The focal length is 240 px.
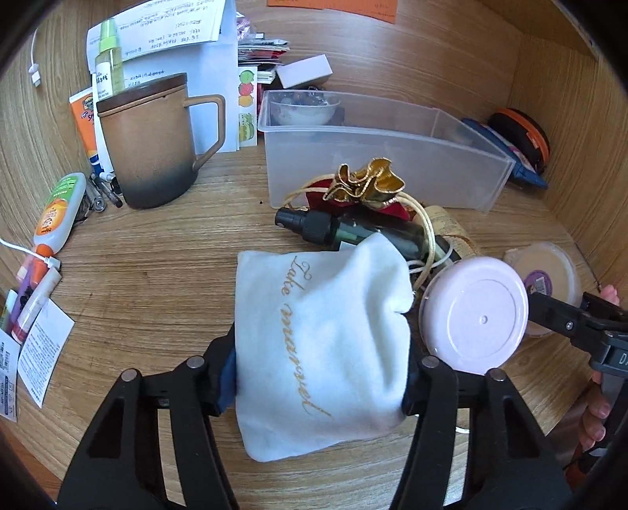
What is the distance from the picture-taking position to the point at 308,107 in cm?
26.9

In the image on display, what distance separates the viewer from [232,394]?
7.5 centimetres

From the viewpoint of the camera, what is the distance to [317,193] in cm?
14.7

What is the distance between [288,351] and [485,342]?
92 millimetres

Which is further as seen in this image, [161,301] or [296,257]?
[161,301]

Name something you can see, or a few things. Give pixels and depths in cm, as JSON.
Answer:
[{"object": "pink jar", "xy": [475, 318], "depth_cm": 9.3}]

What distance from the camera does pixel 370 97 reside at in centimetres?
26.1

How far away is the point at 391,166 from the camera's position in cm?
18.1

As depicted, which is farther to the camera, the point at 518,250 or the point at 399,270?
the point at 518,250

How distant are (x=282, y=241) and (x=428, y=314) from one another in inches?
4.41

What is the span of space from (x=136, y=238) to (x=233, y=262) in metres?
0.097

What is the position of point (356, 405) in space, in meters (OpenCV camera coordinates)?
(0.014, 0.050, 0.068)

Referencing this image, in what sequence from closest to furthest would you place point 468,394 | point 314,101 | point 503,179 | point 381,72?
point 468,394 → point 503,179 → point 314,101 → point 381,72

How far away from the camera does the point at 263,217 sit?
193 millimetres

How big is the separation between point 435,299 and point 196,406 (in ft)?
0.347

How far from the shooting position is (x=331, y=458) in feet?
0.274

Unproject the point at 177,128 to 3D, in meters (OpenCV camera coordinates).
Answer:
(-0.114, -0.106, 0.158)

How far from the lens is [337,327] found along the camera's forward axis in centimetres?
8.0
